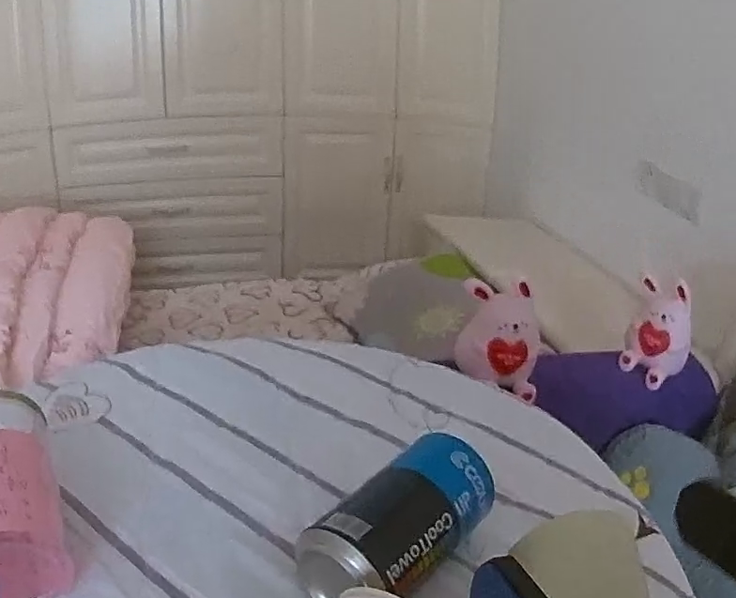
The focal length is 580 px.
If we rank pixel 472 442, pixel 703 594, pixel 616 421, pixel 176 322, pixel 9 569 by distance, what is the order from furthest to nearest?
pixel 176 322
pixel 616 421
pixel 703 594
pixel 472 442
pixel 9 569

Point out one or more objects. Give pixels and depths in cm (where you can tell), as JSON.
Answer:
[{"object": "pink glass tumbler", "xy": [11, 506]}, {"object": "blue-black can", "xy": [396, 529], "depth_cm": 26.8}]

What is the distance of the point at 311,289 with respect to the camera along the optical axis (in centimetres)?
163.7

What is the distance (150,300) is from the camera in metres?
1.53

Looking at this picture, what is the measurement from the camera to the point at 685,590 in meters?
0.31

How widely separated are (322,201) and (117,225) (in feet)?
2.64

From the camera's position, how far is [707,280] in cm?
119.0

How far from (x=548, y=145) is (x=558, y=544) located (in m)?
1.75

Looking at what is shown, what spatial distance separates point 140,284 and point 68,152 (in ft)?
1.82

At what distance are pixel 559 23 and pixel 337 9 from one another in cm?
73.6

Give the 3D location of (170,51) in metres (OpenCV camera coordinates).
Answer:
(-0.601, -0.848, 1.727)

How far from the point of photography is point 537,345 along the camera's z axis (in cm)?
75.9

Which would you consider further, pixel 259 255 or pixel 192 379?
pixel 259 255

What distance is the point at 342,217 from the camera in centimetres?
212.5

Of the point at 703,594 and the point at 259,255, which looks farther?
the point at 259,255

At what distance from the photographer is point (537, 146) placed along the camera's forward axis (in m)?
1.87

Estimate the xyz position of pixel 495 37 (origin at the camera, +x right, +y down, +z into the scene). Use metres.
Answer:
(0.520, -0.983, 1.993)

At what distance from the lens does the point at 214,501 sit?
339 millimetres
